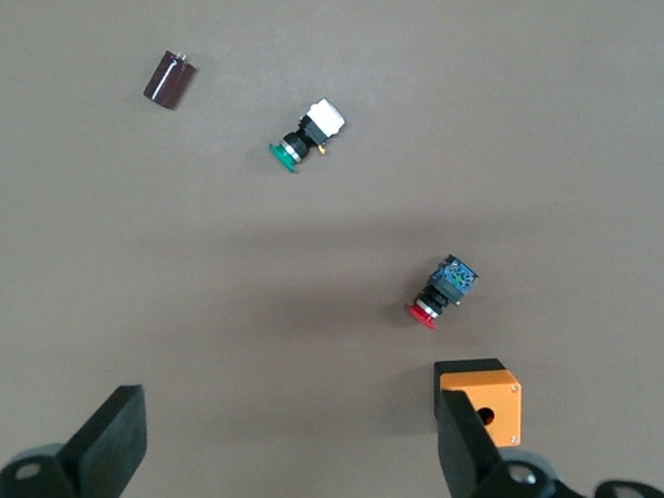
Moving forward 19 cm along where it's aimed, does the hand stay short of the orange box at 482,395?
Yes

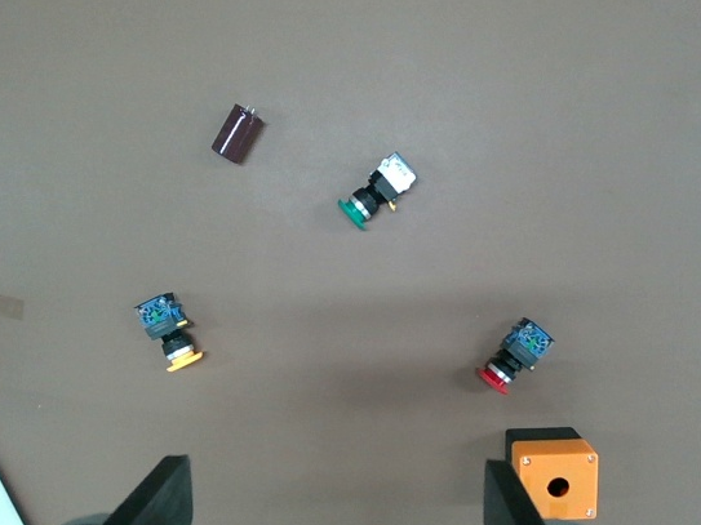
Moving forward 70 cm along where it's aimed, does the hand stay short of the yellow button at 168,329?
No

